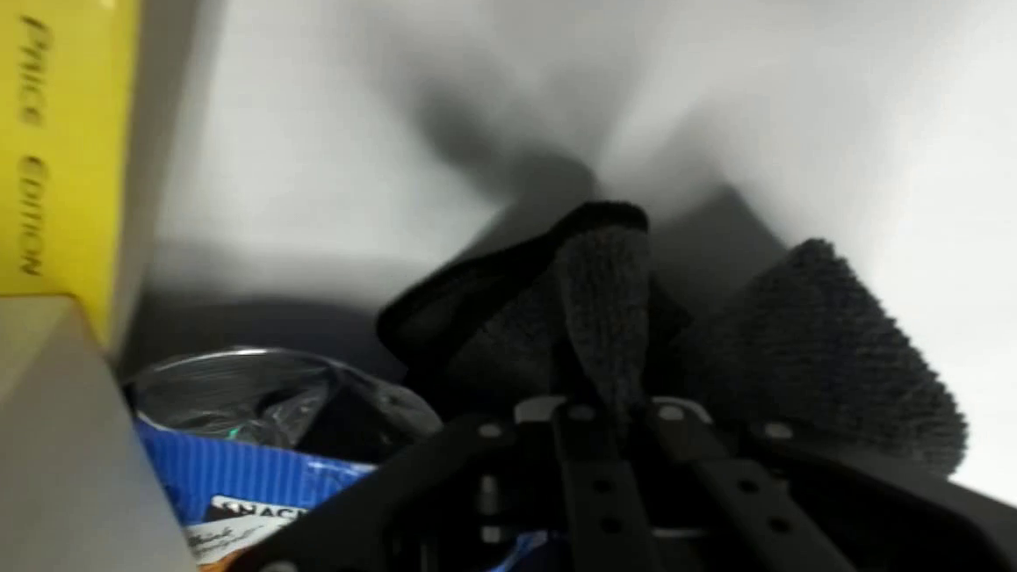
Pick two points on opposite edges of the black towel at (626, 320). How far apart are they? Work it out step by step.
True span ≈ 13.0 cm
Edge pixels: (403, 295), (919, 354)
Apparent span = √((919 - 403)² + (354 - 295)²) = 519 px
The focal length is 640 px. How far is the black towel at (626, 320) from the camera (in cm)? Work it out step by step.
Depth = focal length × true span / apparent span = 640 × 13.0 / 519 = 16.0 cm
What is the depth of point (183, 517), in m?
0.183
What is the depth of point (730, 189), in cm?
17.9
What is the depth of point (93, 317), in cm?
13.9
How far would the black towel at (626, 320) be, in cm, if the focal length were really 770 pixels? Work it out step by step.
Depth = focal length × true span / apparent span = 770 × 13.0 / 519 = 19.3 cm
